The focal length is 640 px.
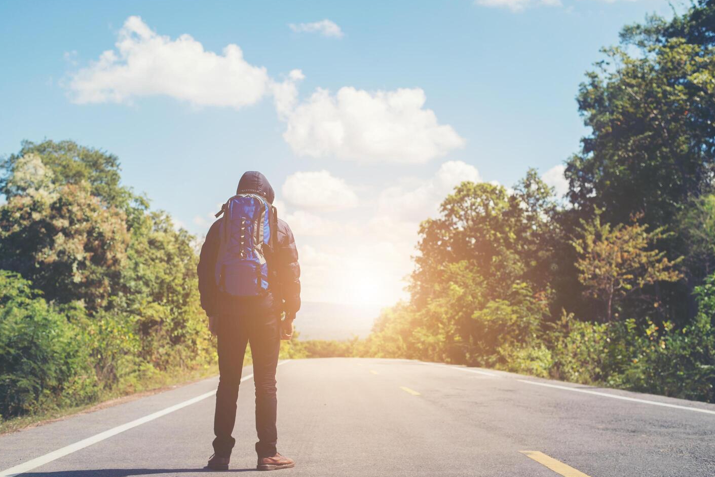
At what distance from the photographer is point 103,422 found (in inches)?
276

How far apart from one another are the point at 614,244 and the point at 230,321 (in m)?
17.1

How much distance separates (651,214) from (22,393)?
2401 cm

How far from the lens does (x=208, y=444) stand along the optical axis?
18.4 ft

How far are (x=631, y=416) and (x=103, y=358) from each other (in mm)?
8304

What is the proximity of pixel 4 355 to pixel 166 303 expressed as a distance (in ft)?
40.3

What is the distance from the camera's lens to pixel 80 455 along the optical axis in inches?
198

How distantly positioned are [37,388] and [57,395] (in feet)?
1.51

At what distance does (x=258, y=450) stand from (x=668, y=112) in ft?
73.2

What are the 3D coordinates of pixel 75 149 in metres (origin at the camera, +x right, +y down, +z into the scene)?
(-20.28, -6.42, 46.42)

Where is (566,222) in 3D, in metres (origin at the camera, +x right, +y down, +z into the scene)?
(10.70, -0.83, 32.93)

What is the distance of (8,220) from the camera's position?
18.1 metres

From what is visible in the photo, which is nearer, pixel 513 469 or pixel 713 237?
pixel 513 469

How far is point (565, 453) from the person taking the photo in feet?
16.4

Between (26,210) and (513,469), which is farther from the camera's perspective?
(26,210)

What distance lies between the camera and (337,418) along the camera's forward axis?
7.11 m

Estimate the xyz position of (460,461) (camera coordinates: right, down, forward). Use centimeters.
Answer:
(76, 163, 470)

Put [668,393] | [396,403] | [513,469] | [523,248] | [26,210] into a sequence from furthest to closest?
[523,248]
[26,210]
[668,393]
[396,403]
[513,469]

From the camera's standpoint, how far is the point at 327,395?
9.73 m

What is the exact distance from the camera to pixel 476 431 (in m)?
6.09

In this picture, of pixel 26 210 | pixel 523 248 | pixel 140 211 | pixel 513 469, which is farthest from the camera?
pixel 523 248

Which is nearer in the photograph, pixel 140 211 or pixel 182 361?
pixel 182 361

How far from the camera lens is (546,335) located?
20.4 m
